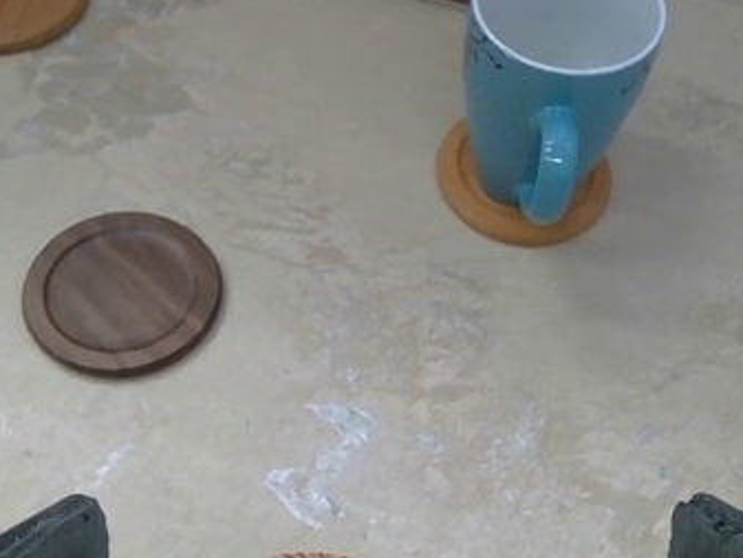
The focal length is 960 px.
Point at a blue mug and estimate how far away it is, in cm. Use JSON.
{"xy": [565, 25], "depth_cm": 43.5}
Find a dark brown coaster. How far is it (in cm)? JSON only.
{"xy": [124, 283], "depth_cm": 44.0}
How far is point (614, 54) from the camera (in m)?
0.427
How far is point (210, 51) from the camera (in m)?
0.521
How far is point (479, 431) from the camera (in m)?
0.423
